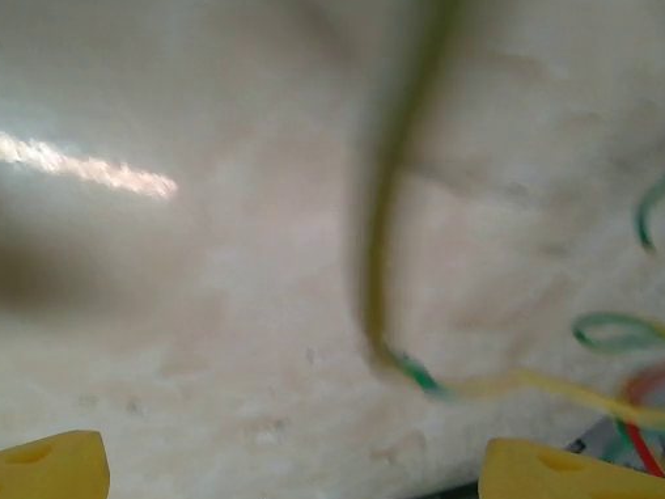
- distance from camera to the surface at <576, 169> (inches): 6.6
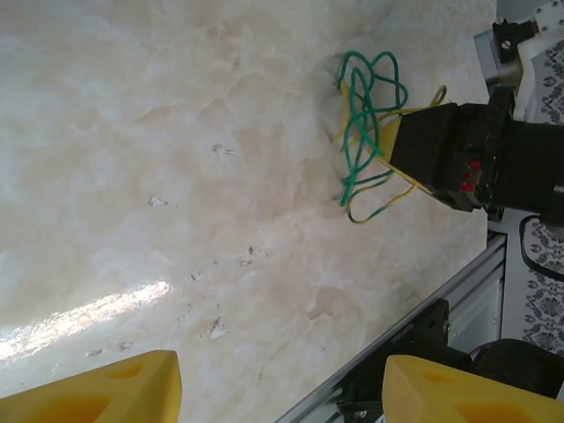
- distance from camera to the surface at <248, 342> (inches): 11.9
